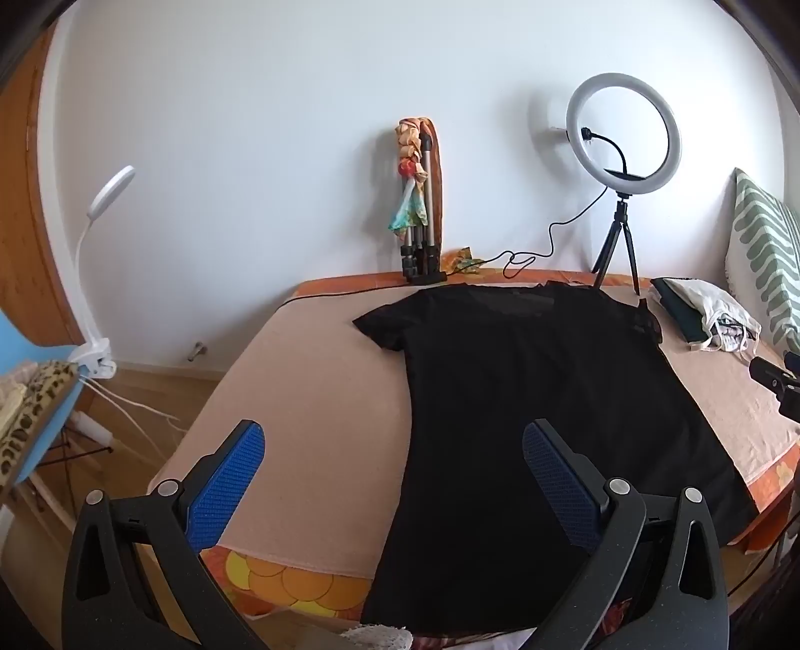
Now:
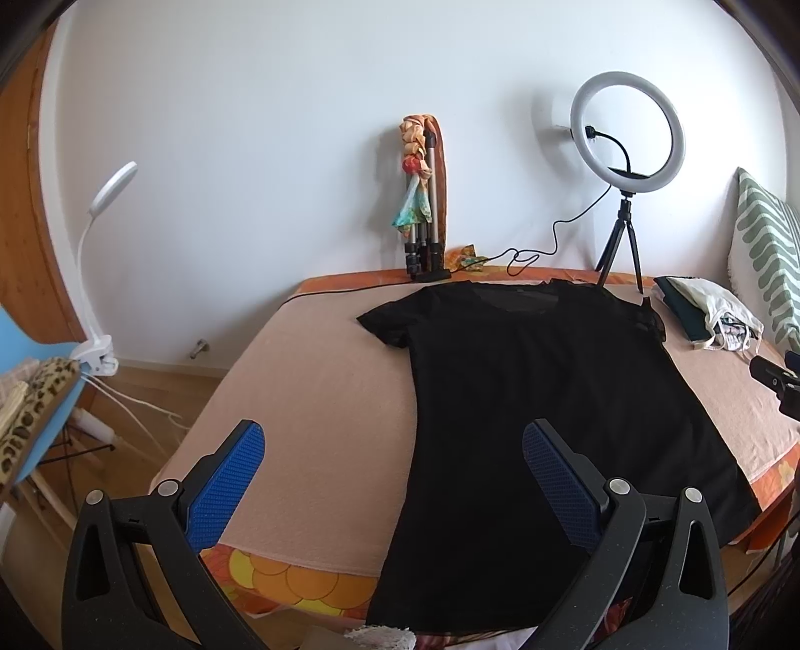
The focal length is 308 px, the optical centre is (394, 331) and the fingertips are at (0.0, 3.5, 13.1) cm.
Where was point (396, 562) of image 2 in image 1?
[390, 564]
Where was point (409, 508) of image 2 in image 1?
[404, 510]
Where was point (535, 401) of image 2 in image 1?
[531, 403]
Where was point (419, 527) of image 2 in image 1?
[413, 529]
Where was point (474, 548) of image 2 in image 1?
[466, 551]
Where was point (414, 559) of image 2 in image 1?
[408, 561]
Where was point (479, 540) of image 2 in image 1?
[472, 543]
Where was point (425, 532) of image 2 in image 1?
[418, 534]
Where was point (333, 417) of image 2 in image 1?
[329, 419]
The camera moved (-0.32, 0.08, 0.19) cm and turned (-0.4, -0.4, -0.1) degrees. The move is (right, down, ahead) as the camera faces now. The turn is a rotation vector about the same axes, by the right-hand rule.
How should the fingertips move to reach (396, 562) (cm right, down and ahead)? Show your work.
Same point in image 1: (390, 564)
Lens distortion: too large to triangulate
Estimated depth ~ 18.7 cm
Right of the camera ~ 0.1 cm
Down from the camera ~ 17.7 cm
From the fingertips = (right, down, depth) - fingertips = (0.1, 17.7, 18.7) - (0.0, 3.5, 13.1) = (0.1, 14.2, 5.6) cm
Would the fingertips close on that exact spot? no
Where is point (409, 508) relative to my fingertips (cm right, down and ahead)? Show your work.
Same point in image 1: (404, 510)
Lens distortion: too large to triangulate
Estimated depth ~ 23.0 cm
Right of the camera ~ 1.2 cm
Down from the camera ~ 15.0 cm
From the fingertips = (right, down, depth) - fingertips = (1.2, 15.0, 23.0) - (0.0, 3.5, 13.1) = (1.2, 11.5, 9.9) cm
Would the fingertips close on that exact spot? no
